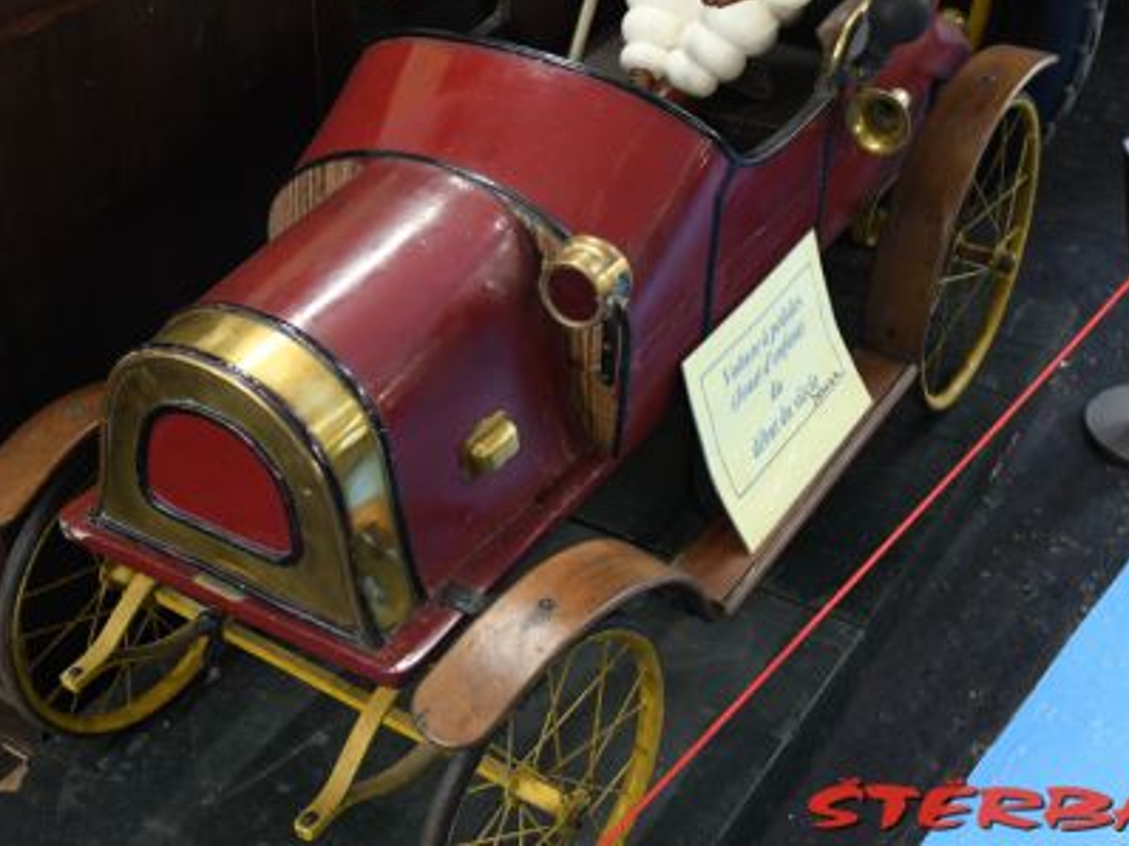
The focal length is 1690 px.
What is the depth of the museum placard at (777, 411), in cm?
192.3
